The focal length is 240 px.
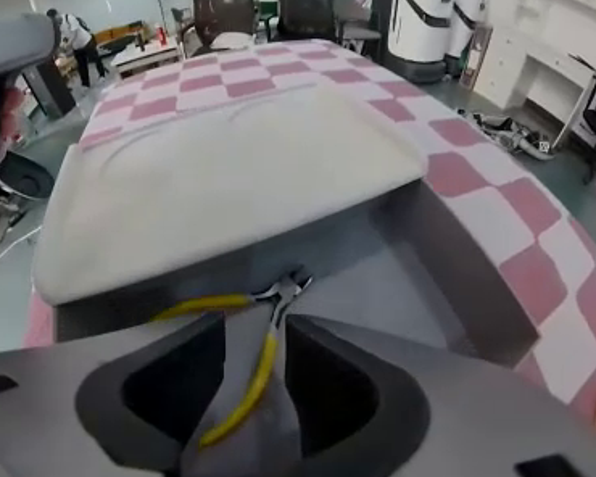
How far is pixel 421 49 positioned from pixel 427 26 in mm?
224

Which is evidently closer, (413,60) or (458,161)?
(458,161)

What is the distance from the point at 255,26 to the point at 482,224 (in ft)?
6.905

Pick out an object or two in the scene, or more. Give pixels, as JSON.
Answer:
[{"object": "box", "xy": [471, 250]}, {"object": "scissors", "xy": [263, 379]}]

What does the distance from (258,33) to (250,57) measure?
1.654 metres

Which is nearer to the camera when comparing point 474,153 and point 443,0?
point 474,153

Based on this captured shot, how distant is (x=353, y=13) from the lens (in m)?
1.821

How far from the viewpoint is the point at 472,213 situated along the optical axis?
237 mm

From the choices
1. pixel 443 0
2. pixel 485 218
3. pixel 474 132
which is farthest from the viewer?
pixel 443 0

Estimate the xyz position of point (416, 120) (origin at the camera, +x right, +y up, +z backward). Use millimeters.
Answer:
(181, 168, -329)

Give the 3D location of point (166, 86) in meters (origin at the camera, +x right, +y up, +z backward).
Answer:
(-0.260, 0.305, -0.391)

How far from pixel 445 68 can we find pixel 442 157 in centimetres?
290.7

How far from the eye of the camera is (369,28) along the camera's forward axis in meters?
1.933

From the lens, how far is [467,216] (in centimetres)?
23.5

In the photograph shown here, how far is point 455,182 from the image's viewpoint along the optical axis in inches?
10.26

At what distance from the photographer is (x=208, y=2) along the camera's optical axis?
1.313 m

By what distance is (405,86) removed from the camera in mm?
394

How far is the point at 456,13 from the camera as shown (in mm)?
1688
